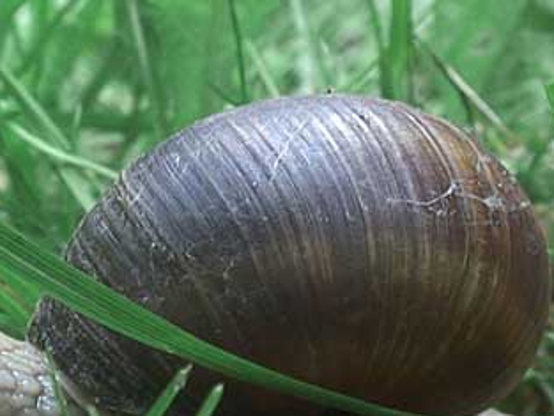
Quick one: depth of the blade of grass at <153, 326>? Measure in mm. A rough figure will do. 149 millimetres.
How far do you reckon the blade of grass at <153, 326> is from the brown shell at <314, 266>? Measure in mm. A rough figure will do. 16 millimetres.
What's the camera's distance to the brown shell at <314, 266>? Measure in mm. A rough figure will do. 159 millimetres.
